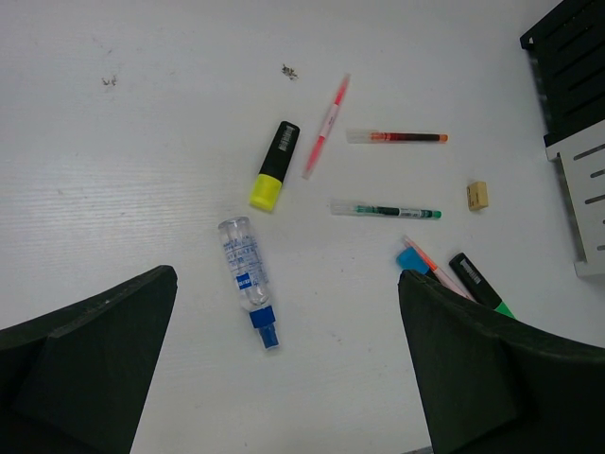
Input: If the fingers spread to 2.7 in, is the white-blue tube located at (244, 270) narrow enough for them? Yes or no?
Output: yes
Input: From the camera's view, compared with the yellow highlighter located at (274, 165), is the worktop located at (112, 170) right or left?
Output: left
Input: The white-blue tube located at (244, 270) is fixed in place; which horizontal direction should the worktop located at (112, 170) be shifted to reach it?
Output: right
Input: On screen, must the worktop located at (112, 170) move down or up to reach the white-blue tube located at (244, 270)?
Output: down
